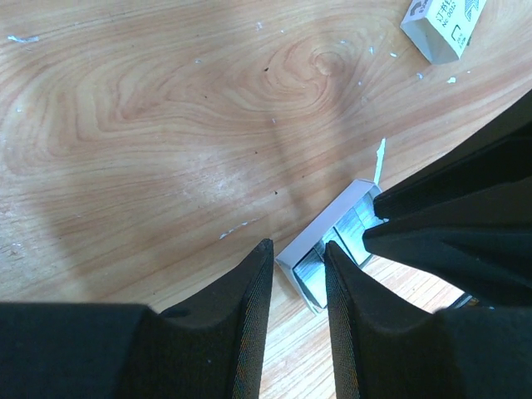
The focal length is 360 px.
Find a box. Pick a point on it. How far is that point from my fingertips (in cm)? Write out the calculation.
Where the fingertips would meet: at (297, 247), depth ≈ 14.9 cm
Box: at (438, 24), depth ≈ 16.0 cm
Forward = object depth − fingertip depth = 16.0 − 14.9 = 1.1 cm
Right of the fingertips ≈ 6.3 cm
Down from the fingertips ≈ -9.9 cm
Straight-line distance = √(forward² + right² + down²) = √(1.1² + 6.3² + (-9.9)²) = 11.8 cm
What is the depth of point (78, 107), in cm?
10.9
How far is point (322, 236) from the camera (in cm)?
15.2
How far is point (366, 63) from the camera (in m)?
0.164
